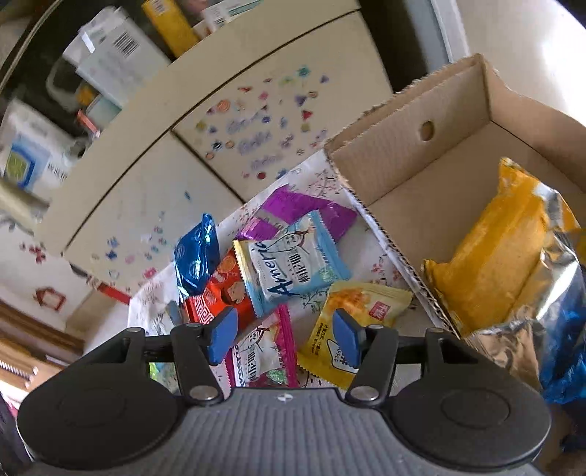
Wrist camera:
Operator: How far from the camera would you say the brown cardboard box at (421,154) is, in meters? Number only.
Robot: 0.211
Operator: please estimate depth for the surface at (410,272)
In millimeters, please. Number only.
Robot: 135
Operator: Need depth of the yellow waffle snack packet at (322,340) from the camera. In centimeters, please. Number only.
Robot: 19.1
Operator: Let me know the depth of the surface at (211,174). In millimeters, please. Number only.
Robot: 321
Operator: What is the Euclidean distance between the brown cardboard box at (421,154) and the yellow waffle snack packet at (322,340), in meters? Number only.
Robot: 0.180
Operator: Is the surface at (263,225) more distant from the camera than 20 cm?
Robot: yes
